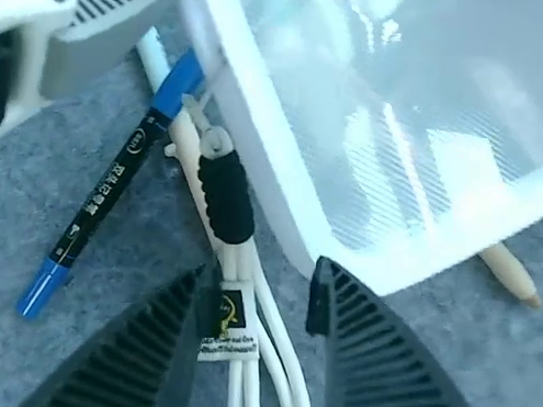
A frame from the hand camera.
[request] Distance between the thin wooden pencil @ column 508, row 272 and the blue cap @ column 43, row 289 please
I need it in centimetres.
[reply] It comes to 18.7 cm.
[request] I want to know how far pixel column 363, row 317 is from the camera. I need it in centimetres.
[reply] Depth: 10.4 cm.
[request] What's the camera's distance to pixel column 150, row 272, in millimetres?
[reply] 209 mm from the camera.
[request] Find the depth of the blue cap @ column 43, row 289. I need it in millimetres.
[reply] Approximately 199 mm.
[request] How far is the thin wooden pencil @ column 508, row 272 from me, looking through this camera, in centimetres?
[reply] Roughly 20.4 cm.
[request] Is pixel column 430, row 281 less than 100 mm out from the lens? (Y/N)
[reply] N
